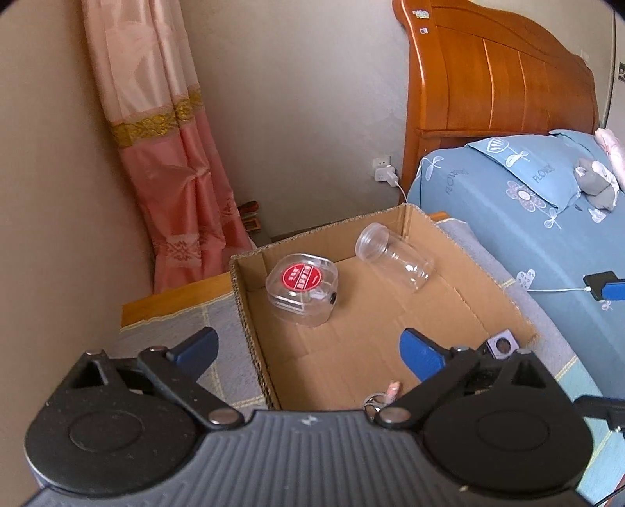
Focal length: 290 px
Q1. the point at (92, 373) further from lens than the point at (401, 308)
Yes or no?
A1. no

Q2. So how far away from us is the point at (353, 248) in this picture? Use a full sentence.
A2. The picture puts the point at (353, 248) at a depth of 15.0 in.

Q3. Compared with the point at (353, 61), is the point at (274, 22) closer to the camera? Yes or no?
A3. yes

